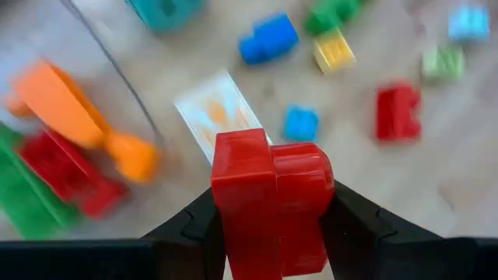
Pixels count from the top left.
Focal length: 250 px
the small red block at (x=271, y=197) depth estimate	8 centimeters
camera range to the point at (x=104, y=164)	27 centimeters
lens-to-point at (x=249, y=132) distance	10 centimeters
range to the point at (x=444, y=205)	28 centimeters
the point at (x=402, y=213) distance to camera	28 centimeters
Distance (the small red block at (x=271, y=197), the point at (x=439, y=234))	30 centimeters
